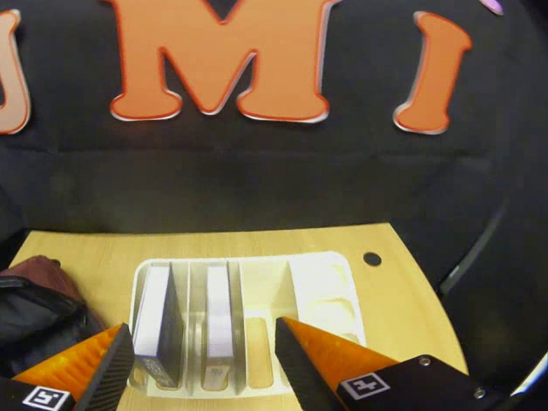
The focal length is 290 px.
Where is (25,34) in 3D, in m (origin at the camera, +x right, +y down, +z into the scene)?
(-0.376, -0.342, 0.237)

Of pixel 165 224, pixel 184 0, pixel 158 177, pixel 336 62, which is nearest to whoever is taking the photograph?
pixel 184 0

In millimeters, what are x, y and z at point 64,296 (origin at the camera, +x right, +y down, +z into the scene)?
(-319, 171, 329)

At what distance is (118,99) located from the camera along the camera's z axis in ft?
1.268

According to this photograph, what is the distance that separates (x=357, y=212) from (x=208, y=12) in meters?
0.632

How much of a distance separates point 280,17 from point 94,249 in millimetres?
729

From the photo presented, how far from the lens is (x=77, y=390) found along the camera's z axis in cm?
6.2

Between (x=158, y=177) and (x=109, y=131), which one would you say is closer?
(x=109, y=131)

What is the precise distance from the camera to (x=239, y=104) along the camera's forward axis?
0.437 metres

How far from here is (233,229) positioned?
722 mm

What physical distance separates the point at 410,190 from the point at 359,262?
26.3 centimetres

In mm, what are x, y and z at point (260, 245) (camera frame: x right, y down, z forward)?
(-34, 119, 725)

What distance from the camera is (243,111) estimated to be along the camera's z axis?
451 mm

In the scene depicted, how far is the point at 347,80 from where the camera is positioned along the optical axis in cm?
43.5

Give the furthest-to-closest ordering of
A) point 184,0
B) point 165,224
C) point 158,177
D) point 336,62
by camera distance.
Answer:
point 165,224, point 158,177, point 336,62, point 184,0

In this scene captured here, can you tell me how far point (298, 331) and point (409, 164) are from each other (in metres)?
0.621

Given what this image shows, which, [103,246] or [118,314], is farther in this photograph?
[103,246]

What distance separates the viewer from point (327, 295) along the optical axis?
1.439 feet

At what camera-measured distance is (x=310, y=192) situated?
65.3cm

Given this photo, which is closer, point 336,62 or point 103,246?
point 336,62

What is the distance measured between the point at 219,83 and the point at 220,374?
497mm

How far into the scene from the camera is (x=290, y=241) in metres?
0.758

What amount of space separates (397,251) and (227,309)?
66.2 cm
